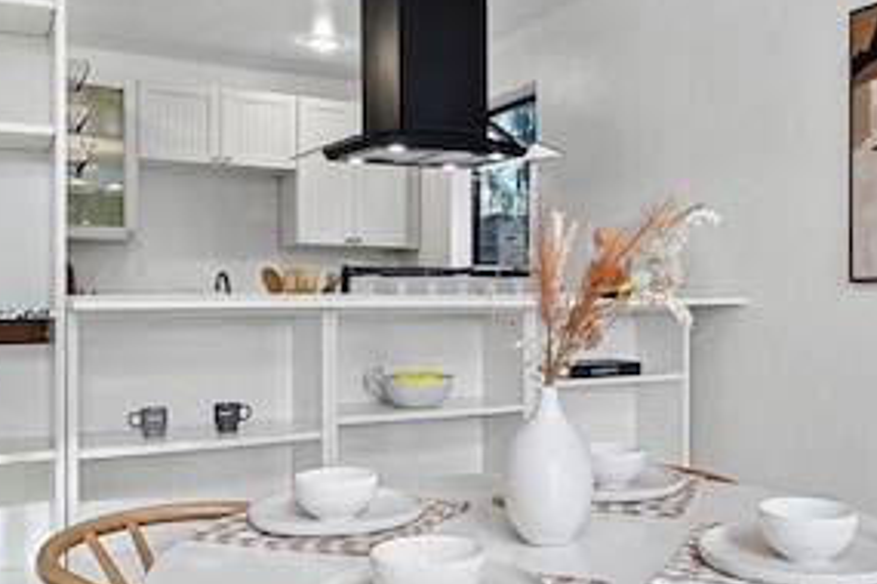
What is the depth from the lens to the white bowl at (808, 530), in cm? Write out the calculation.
Edge pixels: (758, 522), (857, 530)
True size parallel to the image plane ≈ 13.4 cm
Size in the image = √((857 - 758)² + (530 - 522)²) = 99 px
Focal length ≈ 960 px
Distance from the camera = focal length · true size / size in the image = 960 · 13.4 / 99 = 129.9 cm
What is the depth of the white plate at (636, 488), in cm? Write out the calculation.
Edge pixels: (593, 496), (688, 476)
True size parallel to the image plane ≈ 18.2 cm
Size in the image = √((688 - 593)² + (496 - 476)²) = 97 px
Distance from the camera = focal length · true size / size in the image = 960 · 18.2 / 97 = 180.1 cm
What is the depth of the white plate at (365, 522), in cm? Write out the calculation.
Edge pixels: (245, 516), (423, 506)
True size parallel to the image plane ≈ 28.9 cm
Size in the image = √((423 - 245)² + (516 - 506)²) = 178 px
Distance from the camera = focal length · true size / size in the image = 960 · 28.9 / 178 = 155.9 cm
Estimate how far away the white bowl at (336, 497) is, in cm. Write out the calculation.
Edge pixels: (293, 486), (378, 486)
True size parallel to the image plane ≈ 13.7 cm
Size in the image = 378 - 293 = 85 px
Distance from the camera = focal length · true size / size in the image = 960 · 13.7 / 85 = 154.7 cm
